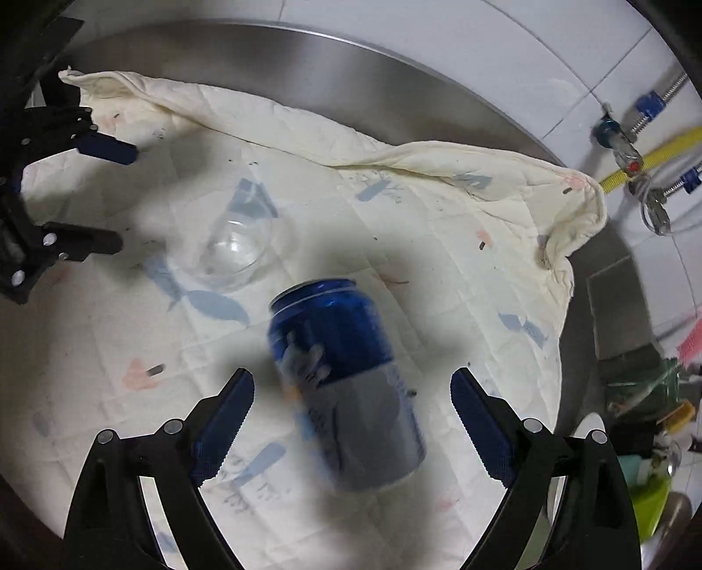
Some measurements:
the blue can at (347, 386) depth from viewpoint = 11.5 cm
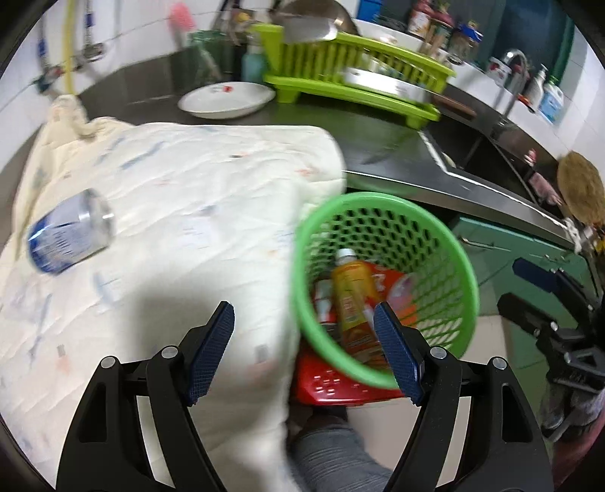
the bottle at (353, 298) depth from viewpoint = 31.3 cm
